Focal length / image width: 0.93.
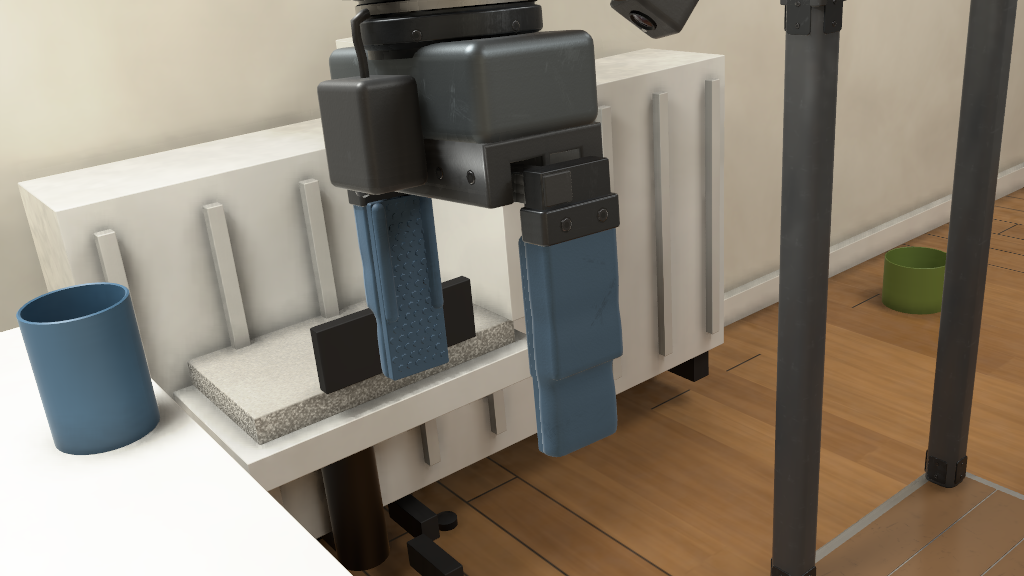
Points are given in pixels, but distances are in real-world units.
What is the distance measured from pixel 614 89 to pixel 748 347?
0.941m

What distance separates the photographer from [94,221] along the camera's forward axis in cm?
126.7

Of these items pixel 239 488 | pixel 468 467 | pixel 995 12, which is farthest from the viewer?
pixel 468 467

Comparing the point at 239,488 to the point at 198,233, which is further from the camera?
the point at 198,233

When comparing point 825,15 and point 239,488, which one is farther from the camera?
point 825,15

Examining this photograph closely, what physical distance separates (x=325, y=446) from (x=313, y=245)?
1.126 ft

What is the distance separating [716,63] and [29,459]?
1.534m

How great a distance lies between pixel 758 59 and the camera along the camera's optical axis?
7.951 feet

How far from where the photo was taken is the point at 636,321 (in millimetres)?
1981

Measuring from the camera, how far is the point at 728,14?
231.3 centimetres

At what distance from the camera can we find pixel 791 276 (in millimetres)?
1193

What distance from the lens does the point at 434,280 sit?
0.396 meters

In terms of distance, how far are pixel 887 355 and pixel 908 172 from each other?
90.3 cm

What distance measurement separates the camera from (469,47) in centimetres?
28.1

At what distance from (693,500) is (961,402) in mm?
541

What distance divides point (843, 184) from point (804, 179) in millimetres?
1783

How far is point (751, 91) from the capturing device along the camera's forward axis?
2438mm

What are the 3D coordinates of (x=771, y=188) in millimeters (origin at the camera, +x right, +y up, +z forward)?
(704, 270, 2591)

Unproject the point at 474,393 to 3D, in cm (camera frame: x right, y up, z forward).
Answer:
(-5.5, -15.4, 139.5)

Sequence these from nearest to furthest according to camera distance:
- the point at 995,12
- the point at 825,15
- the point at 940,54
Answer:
1. the point at 825,15
2. the point at 995,12
3. the point at 940,54

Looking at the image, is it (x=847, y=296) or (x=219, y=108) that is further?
(x=847, y=296)

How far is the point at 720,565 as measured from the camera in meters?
1.672

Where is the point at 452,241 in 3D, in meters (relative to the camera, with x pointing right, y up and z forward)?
(-0.094, 0.073, 1.503)
